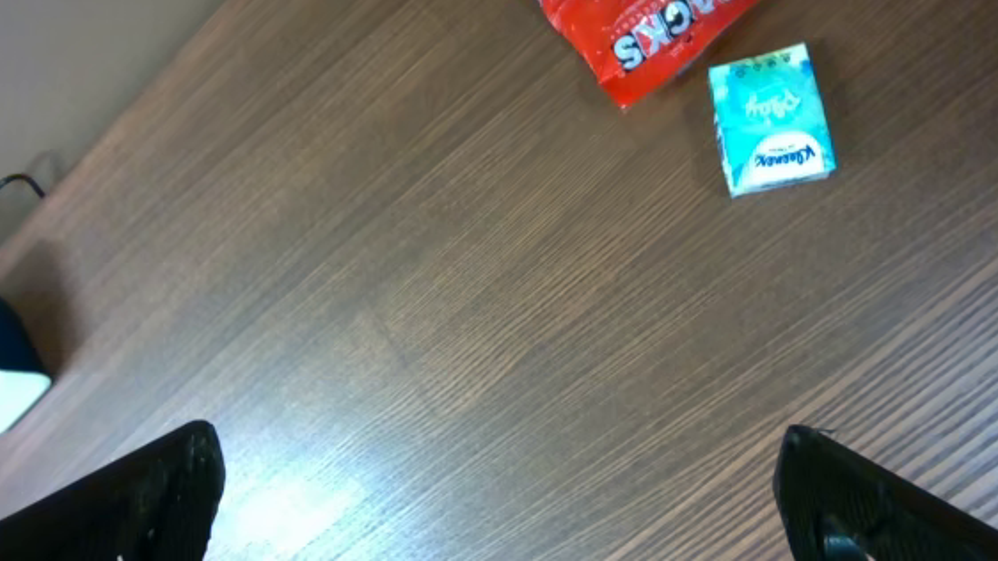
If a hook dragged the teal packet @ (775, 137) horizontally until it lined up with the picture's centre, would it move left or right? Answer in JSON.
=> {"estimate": "left"}
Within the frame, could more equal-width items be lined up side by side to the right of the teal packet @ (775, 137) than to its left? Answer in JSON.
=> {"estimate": "no"}
